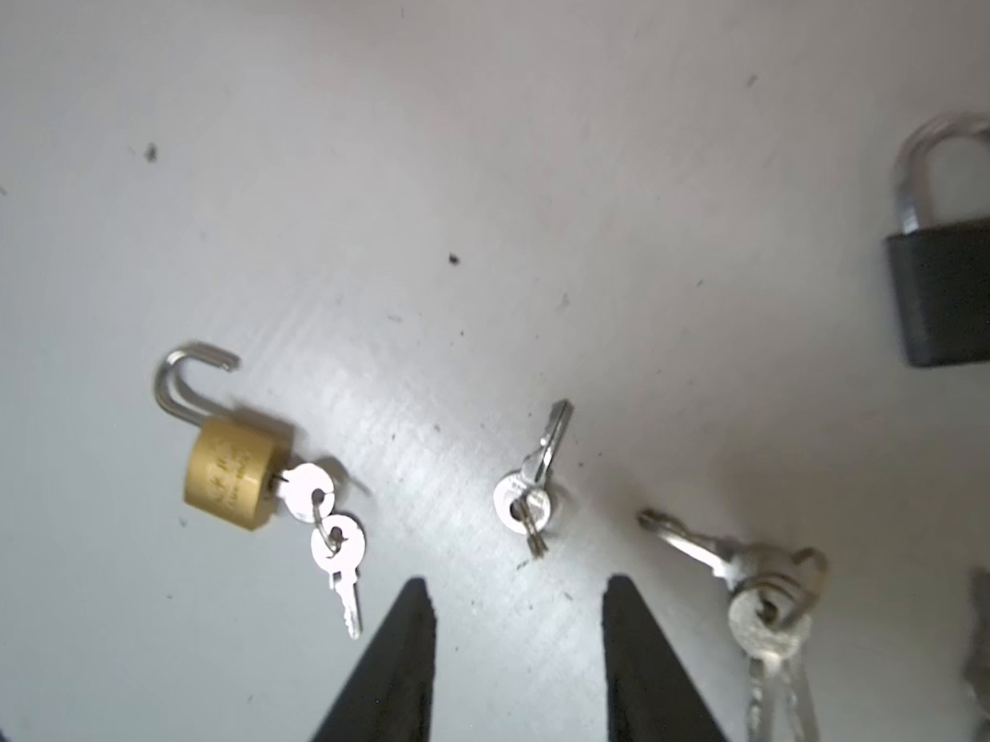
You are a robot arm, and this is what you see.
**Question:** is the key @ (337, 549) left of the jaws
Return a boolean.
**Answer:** true

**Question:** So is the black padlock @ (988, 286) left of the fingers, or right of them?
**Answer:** Confirmed: right.

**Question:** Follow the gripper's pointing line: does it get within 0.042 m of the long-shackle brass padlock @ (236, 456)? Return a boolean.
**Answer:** false

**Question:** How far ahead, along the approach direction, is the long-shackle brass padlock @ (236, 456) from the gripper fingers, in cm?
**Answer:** About 5.5 cm along the axis.

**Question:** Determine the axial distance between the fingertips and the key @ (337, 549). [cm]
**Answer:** Something like 4.6 cm.

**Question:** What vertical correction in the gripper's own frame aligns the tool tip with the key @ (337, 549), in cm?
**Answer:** Shift 4.0 cm down.

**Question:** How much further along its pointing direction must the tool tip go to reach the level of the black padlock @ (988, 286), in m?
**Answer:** Close to 0.040 m.

